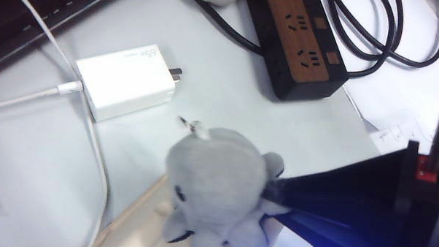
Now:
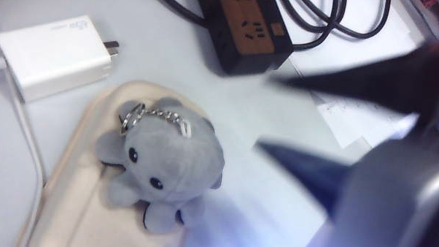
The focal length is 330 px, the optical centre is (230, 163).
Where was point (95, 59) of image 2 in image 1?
[160, 84]
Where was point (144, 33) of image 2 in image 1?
[204, 61]
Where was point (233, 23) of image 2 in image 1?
[290, 52]
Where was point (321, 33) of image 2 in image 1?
[376, 61]
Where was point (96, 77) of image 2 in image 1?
[160, 100]
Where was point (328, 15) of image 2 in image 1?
[383, 44]
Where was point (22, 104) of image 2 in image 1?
[94, 123]
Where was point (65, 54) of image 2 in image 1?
[135, 80]
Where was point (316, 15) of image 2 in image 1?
[371, 44]
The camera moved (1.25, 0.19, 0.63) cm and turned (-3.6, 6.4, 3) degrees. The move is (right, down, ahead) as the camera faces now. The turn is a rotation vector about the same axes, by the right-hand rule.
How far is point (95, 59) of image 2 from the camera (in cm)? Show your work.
Match in image 1: (160, 84)
Lens distortion: small
Without the rotation = (160, 84) rotated by (3.6, -6.4, -3) degrees = (114, 64)
Parallax in x = 114 - 95 = 19 px
Pixels from centre = 114 - 230 = -116 px
Depth = (focal length * move right - pixels from centre * move ahead) / parallax = (330 * 1.25 - (-116) * 0.63) / 19 = (412.5 - (-73.08)) / 19 = 485.58 / 19 = 25.6 cm
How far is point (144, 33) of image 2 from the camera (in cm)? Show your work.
Match in image 1: (204, 61)
Lens distortion: small
Without the rotation = (204, 61) rotated by (3.6, -6.4, -3) degrees = (159, 38)
Parallax in x = 159 - 144 = 15 px
Pixels from centre = 159 - 230 = -71 px
Depth = (focal length * move right - pixels from centre * move ahead) / parallax = (330 * 1.25 - (-71) * 0.63) / 15 = (412.5 - (-44.73)) / 15 = 457.23 / 15 = 30.5 cm
